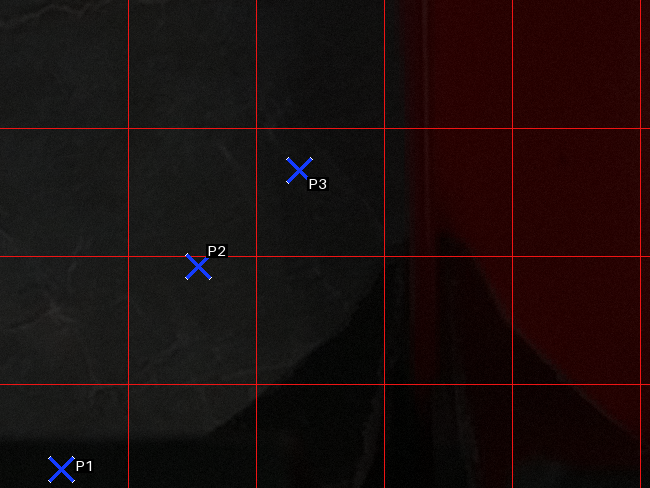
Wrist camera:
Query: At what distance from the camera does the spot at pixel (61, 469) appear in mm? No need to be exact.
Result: 36
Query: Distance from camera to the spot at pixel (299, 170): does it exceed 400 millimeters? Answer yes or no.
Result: No.
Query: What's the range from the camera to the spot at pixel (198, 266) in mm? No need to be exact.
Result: 162
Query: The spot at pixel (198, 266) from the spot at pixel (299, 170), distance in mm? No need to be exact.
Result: 24
